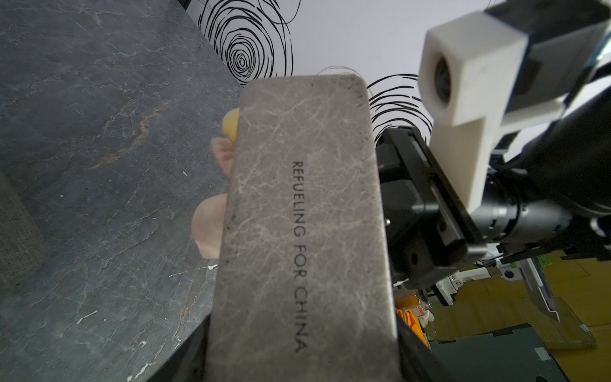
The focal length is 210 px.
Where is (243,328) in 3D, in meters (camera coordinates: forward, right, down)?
(0.075, -0.021, 0.044)

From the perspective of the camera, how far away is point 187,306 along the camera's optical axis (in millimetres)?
274

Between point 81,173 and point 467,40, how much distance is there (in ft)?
1.21

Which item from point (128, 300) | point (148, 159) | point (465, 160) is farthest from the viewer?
point (148, 159)

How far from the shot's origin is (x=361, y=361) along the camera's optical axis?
7.1cm

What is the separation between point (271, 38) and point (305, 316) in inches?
26.96

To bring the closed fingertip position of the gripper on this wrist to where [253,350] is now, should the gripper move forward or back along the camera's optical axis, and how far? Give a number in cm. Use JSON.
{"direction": "back", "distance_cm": 2.3}

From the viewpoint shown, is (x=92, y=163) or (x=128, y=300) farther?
(x=92, y=163)

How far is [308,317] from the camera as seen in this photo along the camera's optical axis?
7.5 centimetres

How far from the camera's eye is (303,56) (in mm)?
585

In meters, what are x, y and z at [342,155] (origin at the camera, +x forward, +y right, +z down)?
(0.099, 0.018, -0.016)

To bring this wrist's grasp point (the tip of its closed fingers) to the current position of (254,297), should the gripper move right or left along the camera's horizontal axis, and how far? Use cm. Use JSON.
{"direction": "left", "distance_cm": 1.8}

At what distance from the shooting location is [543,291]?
1.721 ft

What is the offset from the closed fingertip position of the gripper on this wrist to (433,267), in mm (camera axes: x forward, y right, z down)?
(31, 77, -10)

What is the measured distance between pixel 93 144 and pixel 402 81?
2.020 feet

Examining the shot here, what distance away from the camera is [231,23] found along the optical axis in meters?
0.61

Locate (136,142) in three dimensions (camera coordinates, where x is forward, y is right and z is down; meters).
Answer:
(0.318, -0.249, -0.072)

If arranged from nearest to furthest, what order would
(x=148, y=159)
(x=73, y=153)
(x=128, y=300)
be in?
(x=128, y=300) < (x=73, y=153) < (x=148, y=159)

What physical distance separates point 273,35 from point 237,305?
26.66 inches

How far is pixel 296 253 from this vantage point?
0.272 feet

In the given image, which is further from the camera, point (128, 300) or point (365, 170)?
point (128, 300)

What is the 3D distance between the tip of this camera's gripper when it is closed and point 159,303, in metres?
0.24

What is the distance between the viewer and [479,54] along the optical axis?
0.240ft

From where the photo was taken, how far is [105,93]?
12.43 inches

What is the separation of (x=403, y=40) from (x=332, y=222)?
584 millimetres

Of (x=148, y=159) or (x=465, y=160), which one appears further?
(x=148, y=159)

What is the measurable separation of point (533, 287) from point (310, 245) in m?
0.80
